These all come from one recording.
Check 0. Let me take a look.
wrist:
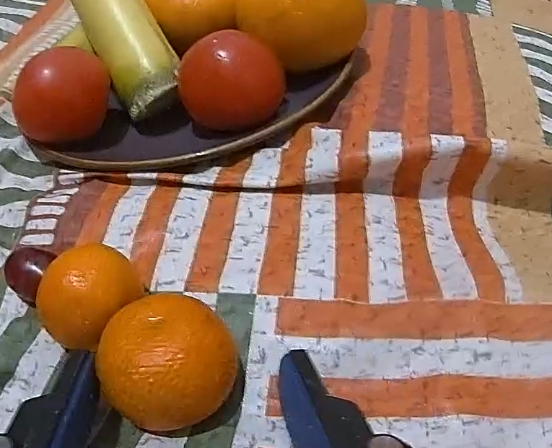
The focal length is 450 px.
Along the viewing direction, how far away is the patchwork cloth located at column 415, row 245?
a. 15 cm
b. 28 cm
a
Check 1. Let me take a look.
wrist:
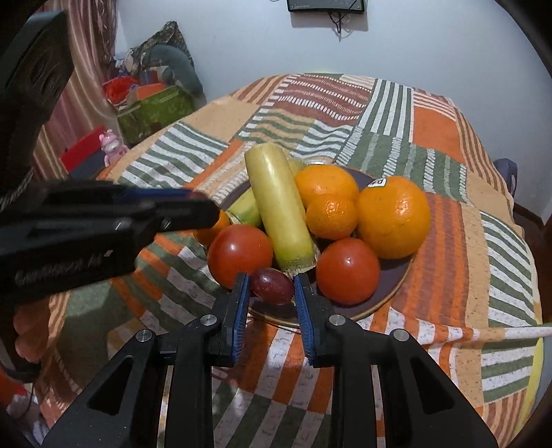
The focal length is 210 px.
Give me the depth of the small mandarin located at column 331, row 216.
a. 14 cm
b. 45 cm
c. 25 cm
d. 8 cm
a
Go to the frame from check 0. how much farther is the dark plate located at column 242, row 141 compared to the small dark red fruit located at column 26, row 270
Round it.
4 cm.
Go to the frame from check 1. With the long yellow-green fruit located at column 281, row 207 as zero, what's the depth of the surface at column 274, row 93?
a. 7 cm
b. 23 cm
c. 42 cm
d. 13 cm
b
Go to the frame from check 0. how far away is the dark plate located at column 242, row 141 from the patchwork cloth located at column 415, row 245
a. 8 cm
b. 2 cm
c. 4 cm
a
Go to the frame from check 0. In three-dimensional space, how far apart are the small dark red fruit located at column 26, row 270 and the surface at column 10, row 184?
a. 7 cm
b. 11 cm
a
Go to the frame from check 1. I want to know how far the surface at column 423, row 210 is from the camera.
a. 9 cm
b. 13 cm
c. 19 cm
b
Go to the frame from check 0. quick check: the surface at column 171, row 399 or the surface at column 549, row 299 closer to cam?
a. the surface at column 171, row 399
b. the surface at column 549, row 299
a
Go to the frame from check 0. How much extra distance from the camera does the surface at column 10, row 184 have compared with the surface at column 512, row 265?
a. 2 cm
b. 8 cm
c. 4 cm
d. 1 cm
c
